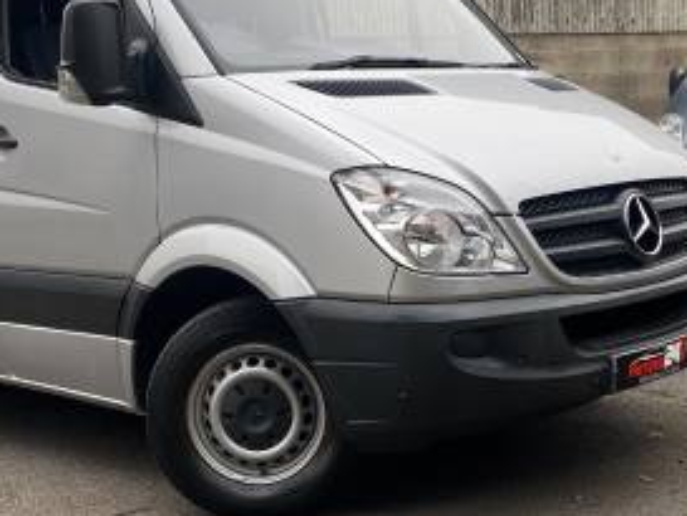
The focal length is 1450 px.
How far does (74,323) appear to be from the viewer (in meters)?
5.51

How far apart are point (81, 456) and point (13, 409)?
3.93ft

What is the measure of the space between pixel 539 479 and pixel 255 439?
112 centimetres

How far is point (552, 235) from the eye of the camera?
15.5ft

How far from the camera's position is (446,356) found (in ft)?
14.9

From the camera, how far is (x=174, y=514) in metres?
5.28

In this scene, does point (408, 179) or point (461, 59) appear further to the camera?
point (461, 59)

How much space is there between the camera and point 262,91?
4.89 meters

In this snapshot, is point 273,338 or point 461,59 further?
point 461,59

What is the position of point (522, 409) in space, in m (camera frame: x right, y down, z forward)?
(0.57, 0.48, 4.66)

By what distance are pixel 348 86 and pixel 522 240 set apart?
867mm

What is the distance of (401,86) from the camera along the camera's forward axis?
5138 mm

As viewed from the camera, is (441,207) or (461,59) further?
(461,59)

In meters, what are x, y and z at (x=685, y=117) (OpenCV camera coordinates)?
(2.30, -0.95, 9.66)

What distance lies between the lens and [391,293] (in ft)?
14.9

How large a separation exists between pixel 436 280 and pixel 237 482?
1119mm

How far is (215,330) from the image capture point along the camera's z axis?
4983 mm

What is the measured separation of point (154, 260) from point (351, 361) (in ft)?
3.06

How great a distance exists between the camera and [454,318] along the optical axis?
450cm

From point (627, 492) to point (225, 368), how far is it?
1530 millimetres

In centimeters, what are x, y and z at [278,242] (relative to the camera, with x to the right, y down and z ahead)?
(-22, -5, 477)
